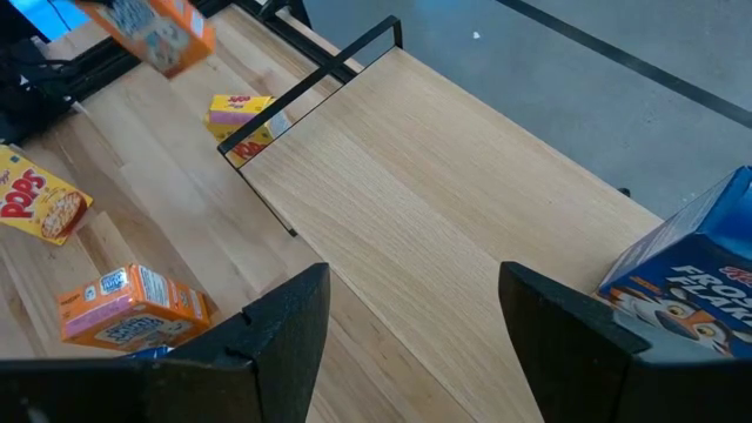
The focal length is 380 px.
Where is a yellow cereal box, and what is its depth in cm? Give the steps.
Pixel: (42, 205)
Endpoints: (14, 226), (47, 171)
Size in pixels = sqrt((47 - 14)^2 + (226 - 171)^2) = 64 px
Real size: about 7.1 cm
Depth = focal length * real size / size in pixels = 380 * 7.1 / 64 = 42.2 cm
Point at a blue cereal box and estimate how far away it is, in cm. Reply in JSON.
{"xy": [677, 282], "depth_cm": 17.9}
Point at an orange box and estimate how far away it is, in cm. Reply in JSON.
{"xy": [132, 311], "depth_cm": 32.8}
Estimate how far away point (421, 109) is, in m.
0.344
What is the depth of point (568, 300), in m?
0.078
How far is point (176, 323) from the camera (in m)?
0.380
